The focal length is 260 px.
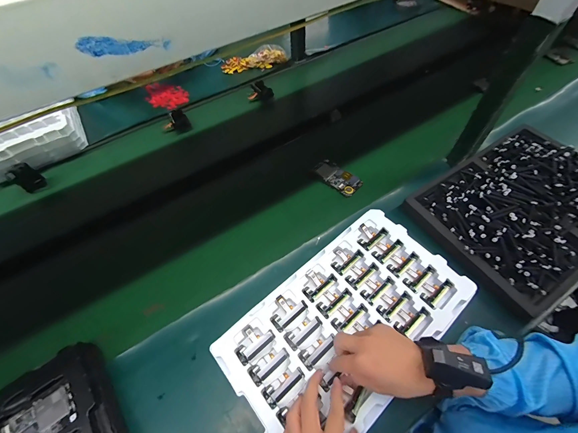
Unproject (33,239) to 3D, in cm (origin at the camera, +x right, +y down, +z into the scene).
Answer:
(-60.9, 5.4, 62.0)

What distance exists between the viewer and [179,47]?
7.17 inches

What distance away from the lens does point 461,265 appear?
1.628 ft

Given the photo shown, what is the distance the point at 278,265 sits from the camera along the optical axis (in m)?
0.532

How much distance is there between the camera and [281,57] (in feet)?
3.211

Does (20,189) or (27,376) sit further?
(20,189)

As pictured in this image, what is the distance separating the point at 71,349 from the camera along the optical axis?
16.61 inches

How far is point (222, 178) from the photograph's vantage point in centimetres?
67.4

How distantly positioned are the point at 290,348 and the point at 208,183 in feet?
1.442

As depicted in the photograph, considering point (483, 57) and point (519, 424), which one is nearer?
point (519, 424)

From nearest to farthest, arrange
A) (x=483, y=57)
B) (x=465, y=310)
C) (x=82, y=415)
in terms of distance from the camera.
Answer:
(x=82, y=415) → (x=465, y=310) → (x=483, y=57)

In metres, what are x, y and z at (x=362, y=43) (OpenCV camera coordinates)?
(0.304, -0.713, 1.074)

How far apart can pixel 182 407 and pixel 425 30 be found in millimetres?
1784

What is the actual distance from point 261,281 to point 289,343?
0.413 feet

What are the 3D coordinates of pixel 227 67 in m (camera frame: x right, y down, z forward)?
(-0.232, -0.565, 0.987)

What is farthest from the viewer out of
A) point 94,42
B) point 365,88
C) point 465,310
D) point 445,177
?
point 365,88

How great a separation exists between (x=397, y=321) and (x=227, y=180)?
49.8 cm

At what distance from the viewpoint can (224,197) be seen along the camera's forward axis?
68.0 cm

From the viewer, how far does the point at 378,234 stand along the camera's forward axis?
551 mm

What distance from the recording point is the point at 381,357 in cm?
34.8

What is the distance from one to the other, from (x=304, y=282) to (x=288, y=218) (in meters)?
0.229

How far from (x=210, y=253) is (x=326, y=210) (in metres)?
0.316

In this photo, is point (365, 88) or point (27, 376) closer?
point (27, 376)
